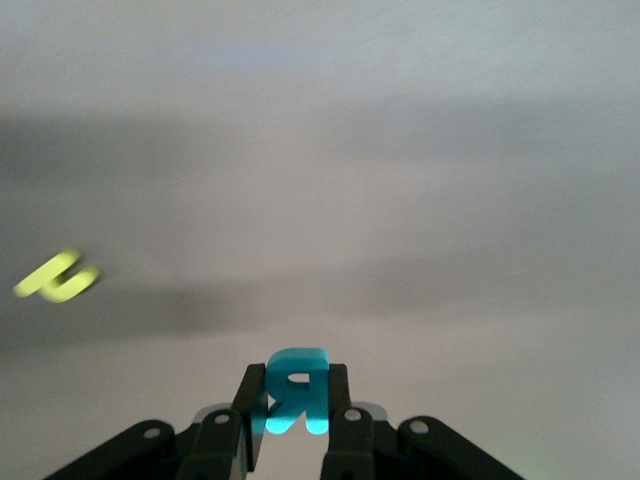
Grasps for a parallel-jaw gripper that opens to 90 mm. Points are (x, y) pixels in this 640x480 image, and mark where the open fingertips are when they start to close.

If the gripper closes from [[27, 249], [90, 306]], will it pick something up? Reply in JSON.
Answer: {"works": true}

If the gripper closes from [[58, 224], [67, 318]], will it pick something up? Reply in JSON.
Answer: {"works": true}

